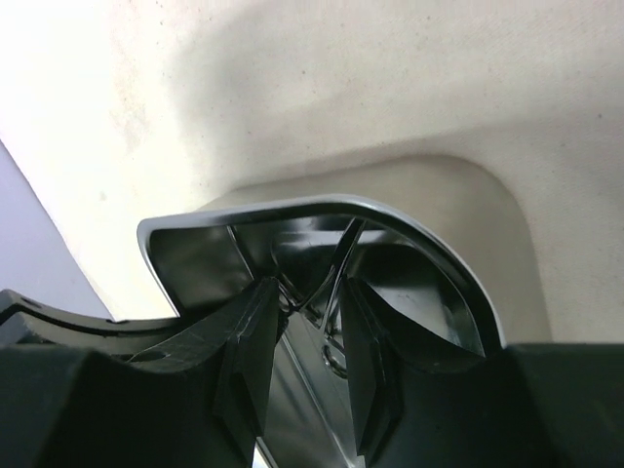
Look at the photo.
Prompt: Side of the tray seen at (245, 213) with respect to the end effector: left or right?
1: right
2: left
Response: 2

